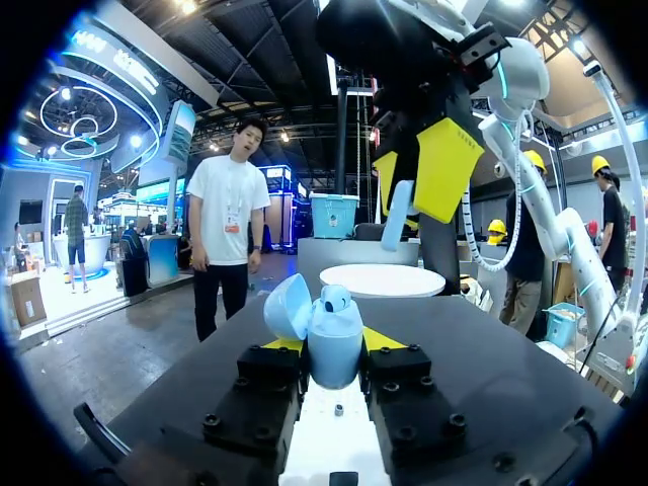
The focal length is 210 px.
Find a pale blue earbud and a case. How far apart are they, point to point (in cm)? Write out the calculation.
Pale blue earbud: at (398, 216), depth ≈ 8.2 cm
Case: at (335, 334), depth ≈ 8.5 cm
Difference in the image plane ≈ 5.5 cm
Depth difference = 8.5 - 8.2 = 0.3 cm
Total distance = √(difference in the image plane² + depth difference²) = √(5.5² + 0.3²) = 5.5 cm
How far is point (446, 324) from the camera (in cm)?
43.0
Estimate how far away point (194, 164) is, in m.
5.008
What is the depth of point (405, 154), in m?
0.093
